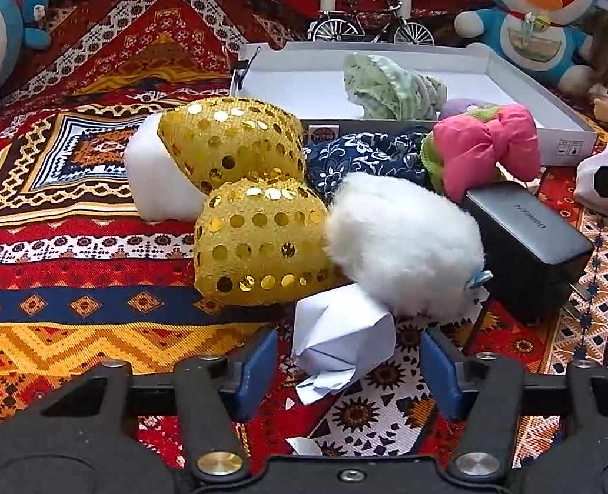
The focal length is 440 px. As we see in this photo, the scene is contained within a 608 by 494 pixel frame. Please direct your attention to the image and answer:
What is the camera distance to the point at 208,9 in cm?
49.2

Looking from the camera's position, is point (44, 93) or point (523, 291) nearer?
point (523, 291)

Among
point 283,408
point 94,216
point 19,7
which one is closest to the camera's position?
point 283,408

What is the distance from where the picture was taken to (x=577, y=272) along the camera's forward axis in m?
0.184

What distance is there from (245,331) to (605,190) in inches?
8.33

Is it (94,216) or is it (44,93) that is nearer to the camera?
(94,216)

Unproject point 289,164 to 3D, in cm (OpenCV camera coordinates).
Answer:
(-0.7, -4.0, 20.8)

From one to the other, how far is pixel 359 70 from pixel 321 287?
211mm

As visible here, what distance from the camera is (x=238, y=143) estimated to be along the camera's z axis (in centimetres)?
19.3

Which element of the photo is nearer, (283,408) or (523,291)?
(283,408)

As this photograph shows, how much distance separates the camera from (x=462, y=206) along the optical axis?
21.9 cm

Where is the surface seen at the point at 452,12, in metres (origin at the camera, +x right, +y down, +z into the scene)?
(0.208, -0.340, 0.544)

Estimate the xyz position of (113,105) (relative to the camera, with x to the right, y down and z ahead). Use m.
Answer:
(-0.192, -0.137, 0.391)

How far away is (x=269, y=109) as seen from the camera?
212mm

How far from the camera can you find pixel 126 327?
0.607 ft

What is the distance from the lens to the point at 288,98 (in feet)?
1.298

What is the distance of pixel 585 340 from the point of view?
0.594 feet

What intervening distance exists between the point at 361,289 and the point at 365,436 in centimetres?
5.6

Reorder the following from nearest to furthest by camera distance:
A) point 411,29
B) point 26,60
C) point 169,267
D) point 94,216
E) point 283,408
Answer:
point 283,408
point 169,267
point 94,216
point 26,60
point 411,29

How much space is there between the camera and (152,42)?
479mm

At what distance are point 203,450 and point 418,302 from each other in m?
0.115

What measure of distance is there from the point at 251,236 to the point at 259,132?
0.181ft

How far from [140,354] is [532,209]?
0.657ft
